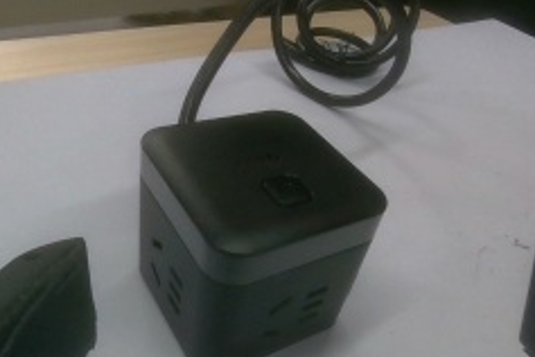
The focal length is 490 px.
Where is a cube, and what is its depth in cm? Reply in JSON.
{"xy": [258, 238], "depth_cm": 12.3}
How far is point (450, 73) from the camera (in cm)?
38.3
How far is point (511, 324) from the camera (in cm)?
19.4
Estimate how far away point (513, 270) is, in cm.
22.0
